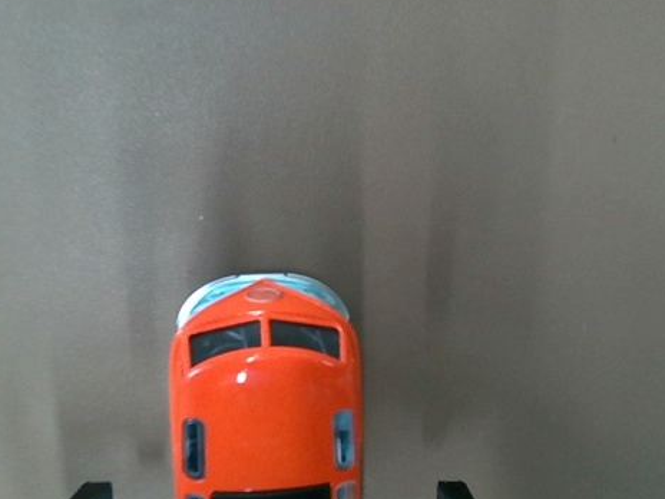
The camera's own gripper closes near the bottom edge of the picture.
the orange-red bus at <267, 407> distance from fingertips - 5.4 cm.
